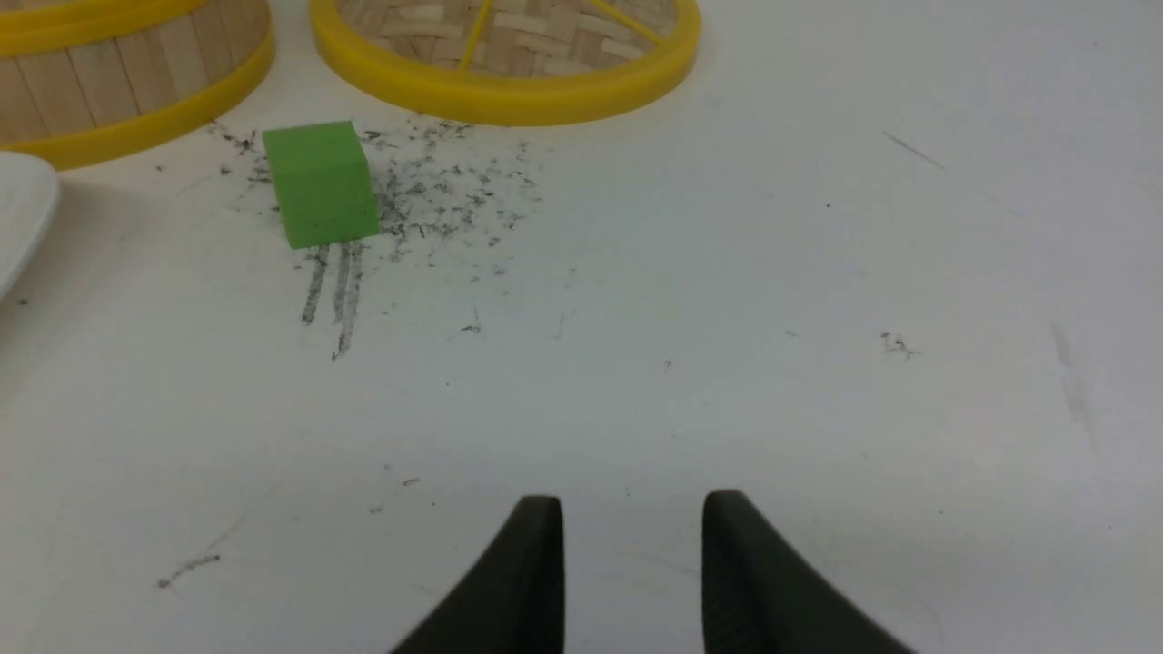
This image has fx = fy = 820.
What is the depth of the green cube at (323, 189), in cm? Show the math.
Physical span ≈ 4.6 cm
Opposite edges: (309, 125), (335, 241)
Apparent span = √((335 − 309)² + (241 − 125)²) = 119 px
Distance from the camera = focal length × physical span ÷ apparent span = 820 × 4.6 ÷ 119 = 31.7 cm
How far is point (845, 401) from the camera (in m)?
0.29
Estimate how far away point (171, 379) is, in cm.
27.5
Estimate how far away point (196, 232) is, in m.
0.33
